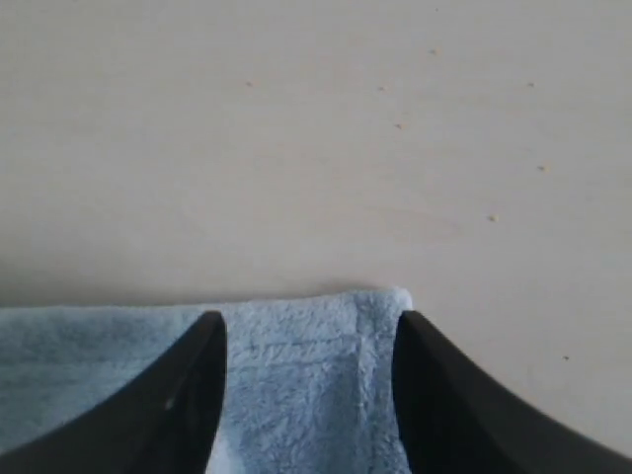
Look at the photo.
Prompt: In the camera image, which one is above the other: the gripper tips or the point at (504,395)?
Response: the gripper tips

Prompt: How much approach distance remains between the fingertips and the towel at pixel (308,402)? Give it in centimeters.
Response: 2.0 centimetres

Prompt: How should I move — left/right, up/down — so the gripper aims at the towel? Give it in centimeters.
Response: left by 0.1 centimetres, down by 3.5 centimetres

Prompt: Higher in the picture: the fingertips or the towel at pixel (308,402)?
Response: the fingertips

